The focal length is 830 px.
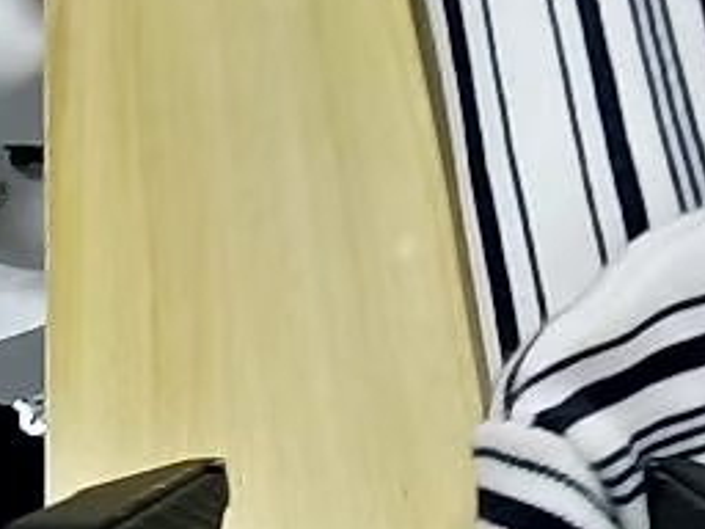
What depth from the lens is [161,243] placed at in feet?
0.574

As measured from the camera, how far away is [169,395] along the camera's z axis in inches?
6.25

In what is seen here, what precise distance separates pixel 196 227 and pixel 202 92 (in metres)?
0.031

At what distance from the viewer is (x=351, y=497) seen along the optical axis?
0.434 feet

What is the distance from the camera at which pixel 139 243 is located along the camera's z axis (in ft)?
0.582

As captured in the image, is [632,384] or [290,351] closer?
[632,384]

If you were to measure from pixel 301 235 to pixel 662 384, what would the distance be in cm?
7.9

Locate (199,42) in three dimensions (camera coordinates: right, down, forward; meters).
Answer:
(-0.031, -0.045, 0.194)

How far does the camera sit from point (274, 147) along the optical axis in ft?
0.567

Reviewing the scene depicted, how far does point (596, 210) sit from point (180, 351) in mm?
81

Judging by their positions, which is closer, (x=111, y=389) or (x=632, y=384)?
(x=632, y=384)

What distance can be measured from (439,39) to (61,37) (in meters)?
0.096

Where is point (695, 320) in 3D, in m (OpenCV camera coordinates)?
(0.043, 0.007, 0.102)

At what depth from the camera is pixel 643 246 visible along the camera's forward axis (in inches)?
4.17

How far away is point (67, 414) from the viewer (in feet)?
0.545

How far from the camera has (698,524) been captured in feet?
0.246

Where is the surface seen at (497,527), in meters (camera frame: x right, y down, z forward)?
(0.018, 0.033, 0.099)

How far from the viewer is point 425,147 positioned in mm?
155

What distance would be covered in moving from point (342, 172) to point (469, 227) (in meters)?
0.031

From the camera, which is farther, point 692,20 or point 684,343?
point 692,20

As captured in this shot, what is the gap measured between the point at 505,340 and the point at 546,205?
2.4 centimetres
